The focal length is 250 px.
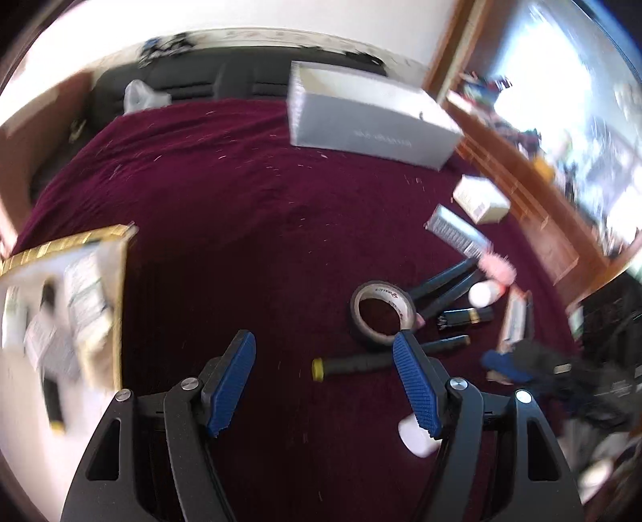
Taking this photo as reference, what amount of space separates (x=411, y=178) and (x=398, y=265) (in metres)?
0.204

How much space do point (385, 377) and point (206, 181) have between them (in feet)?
0.906

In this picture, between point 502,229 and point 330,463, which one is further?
point 502,229

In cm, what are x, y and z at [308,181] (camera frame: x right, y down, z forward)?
(-1.6, -11.2, 29.0)

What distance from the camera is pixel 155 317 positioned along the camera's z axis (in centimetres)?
15.5

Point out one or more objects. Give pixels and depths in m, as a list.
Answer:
- long grey box (369, 117): 0.299 m

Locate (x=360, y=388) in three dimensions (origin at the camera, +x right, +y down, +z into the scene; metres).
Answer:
(0.027, 0.083, 0.161)

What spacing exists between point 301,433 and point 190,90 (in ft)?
4.588

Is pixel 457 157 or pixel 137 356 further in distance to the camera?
pixel 457 157

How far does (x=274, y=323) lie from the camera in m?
0.177

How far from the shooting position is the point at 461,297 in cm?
22.8

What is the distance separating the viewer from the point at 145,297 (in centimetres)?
16.1

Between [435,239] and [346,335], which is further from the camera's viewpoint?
[435,239]

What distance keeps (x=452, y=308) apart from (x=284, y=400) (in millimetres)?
176

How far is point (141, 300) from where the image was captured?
0.519ft

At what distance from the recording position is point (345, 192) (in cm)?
29.4

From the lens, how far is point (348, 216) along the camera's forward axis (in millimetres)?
267

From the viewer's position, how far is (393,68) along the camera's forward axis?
1170mm
